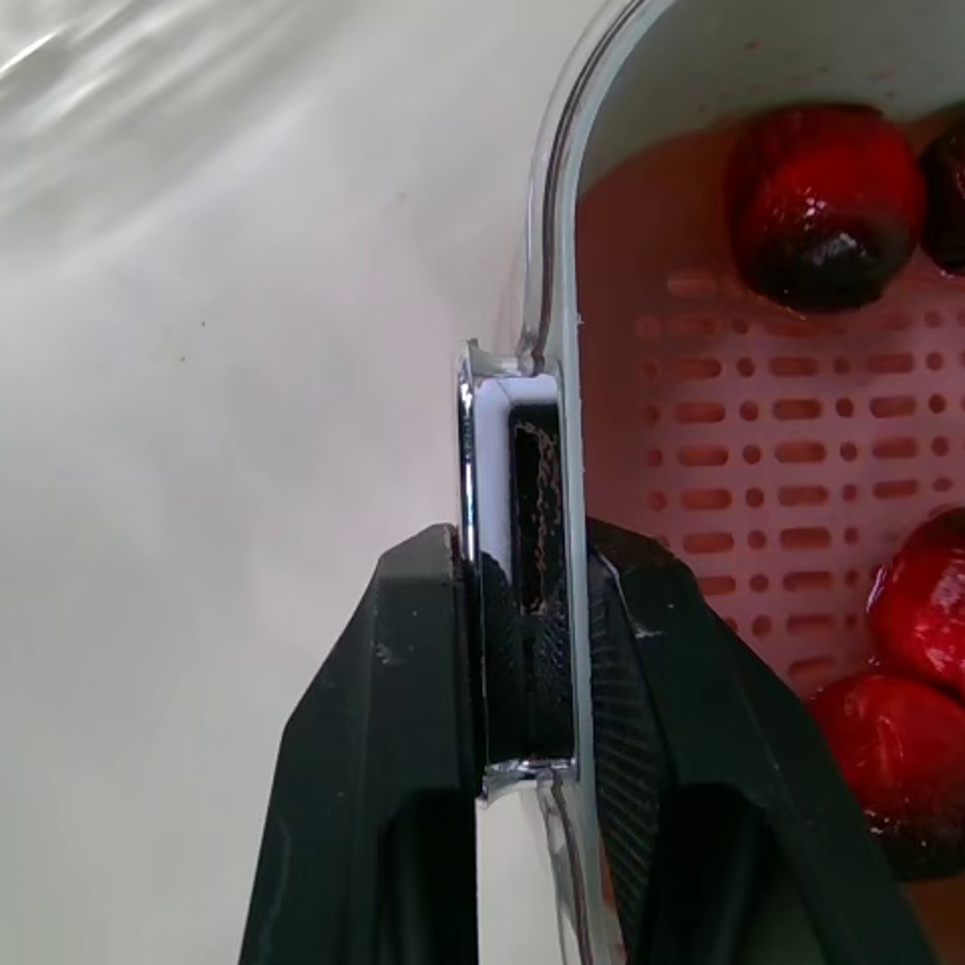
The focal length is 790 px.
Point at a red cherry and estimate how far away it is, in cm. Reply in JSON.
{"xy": [825, 189], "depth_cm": 11.0}
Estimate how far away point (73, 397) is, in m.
0.145
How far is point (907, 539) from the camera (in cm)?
12.8
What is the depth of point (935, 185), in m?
0.119
